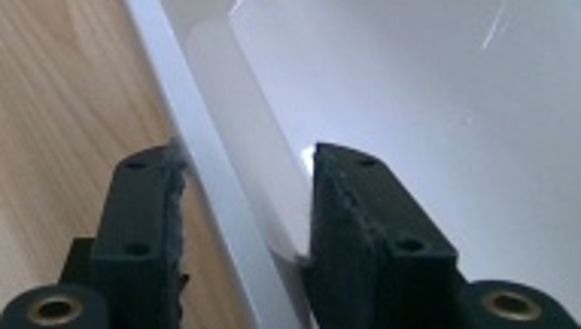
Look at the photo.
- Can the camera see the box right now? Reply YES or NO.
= YES
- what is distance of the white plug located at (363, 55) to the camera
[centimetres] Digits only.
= no white plug in this image
